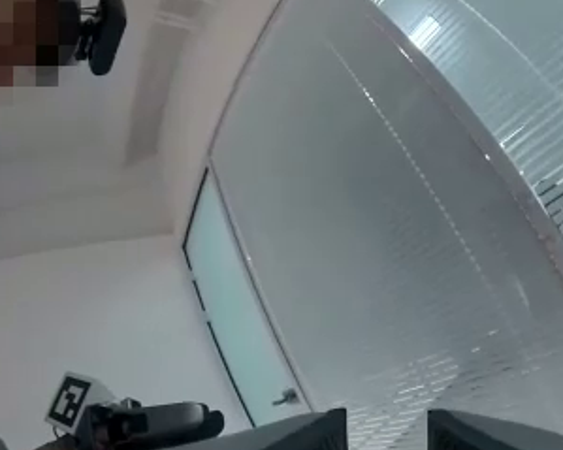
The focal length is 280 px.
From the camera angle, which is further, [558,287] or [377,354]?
[377,354]

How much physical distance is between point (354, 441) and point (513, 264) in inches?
31.81

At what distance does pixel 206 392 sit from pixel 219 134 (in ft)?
5.095

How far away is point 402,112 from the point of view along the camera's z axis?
1.967 feet

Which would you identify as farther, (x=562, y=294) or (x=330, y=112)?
(x=330, y=112)

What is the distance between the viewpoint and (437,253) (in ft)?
1.763

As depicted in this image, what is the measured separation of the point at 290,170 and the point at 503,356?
0.828 metres

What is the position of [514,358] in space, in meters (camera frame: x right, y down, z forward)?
(0.433, 0.256, 0.381)

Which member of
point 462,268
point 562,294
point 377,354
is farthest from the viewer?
point 377,354

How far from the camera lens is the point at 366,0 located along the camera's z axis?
67.1 centimetres

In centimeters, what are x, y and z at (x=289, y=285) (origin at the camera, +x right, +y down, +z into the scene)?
(2.2, 21.3, 102.2)

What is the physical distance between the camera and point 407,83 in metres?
0.580

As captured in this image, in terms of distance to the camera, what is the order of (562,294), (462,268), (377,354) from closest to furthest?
1. (562,294)
2. (462,268)
3. (377,354)

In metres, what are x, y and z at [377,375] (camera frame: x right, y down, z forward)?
(0.248, 0.423, 0.695)

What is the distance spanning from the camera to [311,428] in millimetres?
81

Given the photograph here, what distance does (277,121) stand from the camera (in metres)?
1.039

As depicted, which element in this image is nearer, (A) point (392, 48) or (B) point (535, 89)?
(B) point (535, 89)

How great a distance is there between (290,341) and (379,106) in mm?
860

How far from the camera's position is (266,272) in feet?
3.780

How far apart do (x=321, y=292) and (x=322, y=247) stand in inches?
5.71

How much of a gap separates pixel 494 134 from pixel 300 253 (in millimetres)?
679

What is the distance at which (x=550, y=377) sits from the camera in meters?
0.315

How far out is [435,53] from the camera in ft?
1.669
